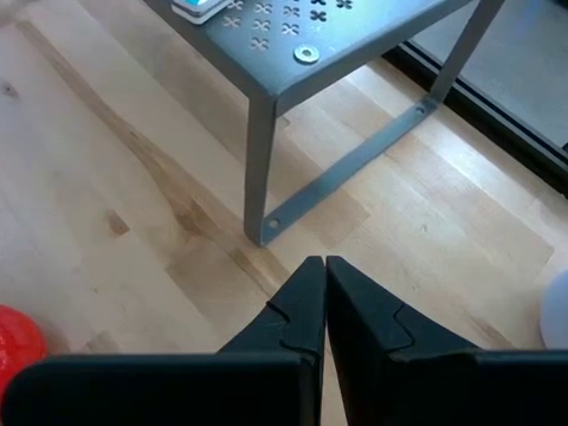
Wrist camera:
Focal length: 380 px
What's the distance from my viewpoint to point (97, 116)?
289 millimetres
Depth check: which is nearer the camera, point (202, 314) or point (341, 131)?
point (202, 314)
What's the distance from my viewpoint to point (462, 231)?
277 millimetres
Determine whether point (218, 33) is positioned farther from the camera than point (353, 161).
no
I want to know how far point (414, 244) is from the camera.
268 millimetres
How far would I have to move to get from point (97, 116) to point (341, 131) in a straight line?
186 millimetres
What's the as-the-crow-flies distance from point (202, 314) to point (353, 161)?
157 millimetres
